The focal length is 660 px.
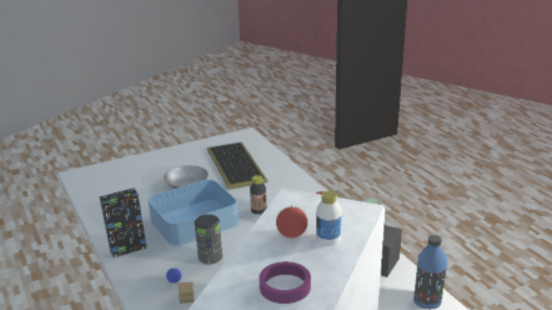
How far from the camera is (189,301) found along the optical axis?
160.1 centimetres

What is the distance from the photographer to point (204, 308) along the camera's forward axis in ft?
3.737

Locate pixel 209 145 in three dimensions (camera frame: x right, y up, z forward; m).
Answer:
(-0.241, 0.032, 2.395)

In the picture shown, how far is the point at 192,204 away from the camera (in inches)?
79.52

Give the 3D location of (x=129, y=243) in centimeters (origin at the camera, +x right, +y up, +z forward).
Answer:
(-40.0, -24.1, 178.7)

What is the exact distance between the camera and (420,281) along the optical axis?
5.023 ft

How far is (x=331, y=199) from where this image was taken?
126.2 centimetres

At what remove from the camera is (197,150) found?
2361 mm

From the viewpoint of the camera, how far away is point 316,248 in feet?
4.244

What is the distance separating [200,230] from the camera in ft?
5.558

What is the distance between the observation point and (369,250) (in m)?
1.338

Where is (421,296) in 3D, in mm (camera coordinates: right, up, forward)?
(347, -338, 1544)
